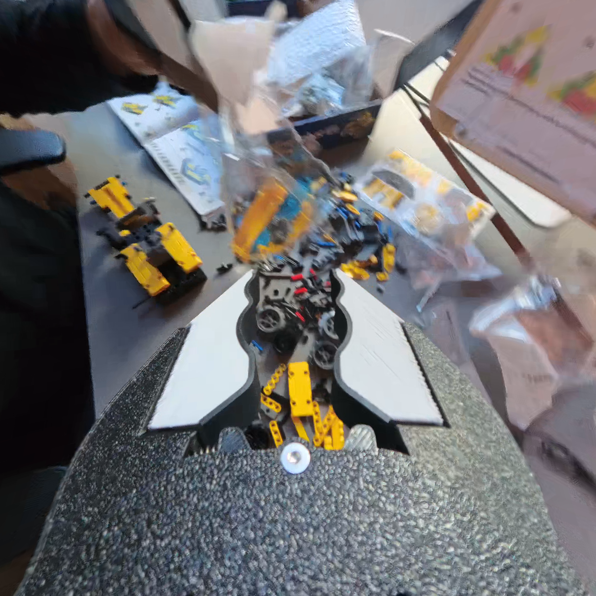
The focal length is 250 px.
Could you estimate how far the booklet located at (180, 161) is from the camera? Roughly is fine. Its depth is about 0.39m.
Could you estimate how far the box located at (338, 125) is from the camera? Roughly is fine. Its depth is about 0.38m.
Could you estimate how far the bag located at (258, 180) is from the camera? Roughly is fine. Its depth is about 0.19m.
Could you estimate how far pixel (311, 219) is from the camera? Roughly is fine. Its depth is about 0.21m.
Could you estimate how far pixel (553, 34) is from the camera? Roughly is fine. Its depth is about 0.27m.
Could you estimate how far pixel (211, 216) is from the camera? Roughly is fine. Its depth is about 0.37m.
